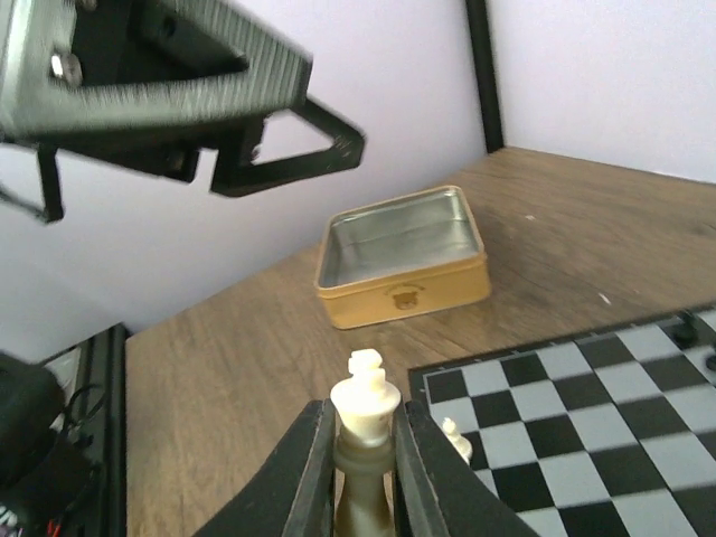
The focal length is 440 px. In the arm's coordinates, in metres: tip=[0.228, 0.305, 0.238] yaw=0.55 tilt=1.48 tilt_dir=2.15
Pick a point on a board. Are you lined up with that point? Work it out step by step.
Board: at (590, 427)
Going straight down, the gripper lands at: (363, 426)
Gap right in the image ~ 0.104 m
Gap up in the image ~ 0.137 m
Image right, in the arm's axes = (cos(yaw), sin(yaw)) = (cos(0.55), sin(0.55)) = (0.853, 0.523)
Image up, in the arm's axes = (-sin(yaw), cos(yaw)) = (-0.523, 0.853)
Move = gap right * image right + gap up * image up = 0.104 * (0.853, 0.523) + 0.137 * (-0.523, 0.853) = (0.017, 0.171) m
Goal = tip + move = (0.228, 0.305) + (0.017, 0.171) = (0.245, 0.476) m
Distance to move = sqrt(0.017**2 + 0.171**2) = 0.172 m
Lined up (within 0.02 m)? 0.172 >= 0.02, so no
